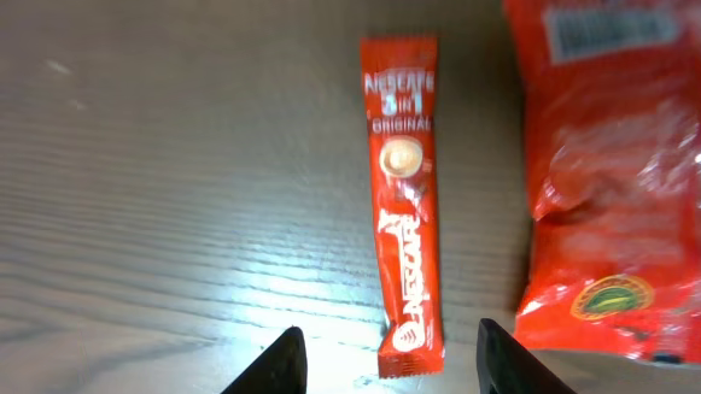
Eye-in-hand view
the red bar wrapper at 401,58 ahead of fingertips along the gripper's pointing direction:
10.2 centimeters.
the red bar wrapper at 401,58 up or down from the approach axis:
Up.
